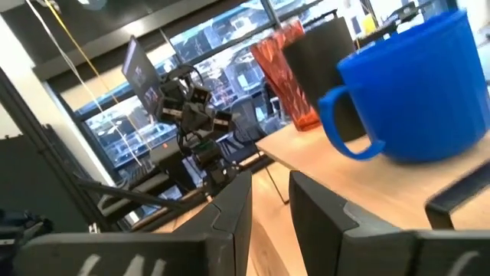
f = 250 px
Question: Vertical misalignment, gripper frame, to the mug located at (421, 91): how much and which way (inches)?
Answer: Looks like 1.1 inches up.

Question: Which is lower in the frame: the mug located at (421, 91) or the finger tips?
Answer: The finger tips are lower in the frame.

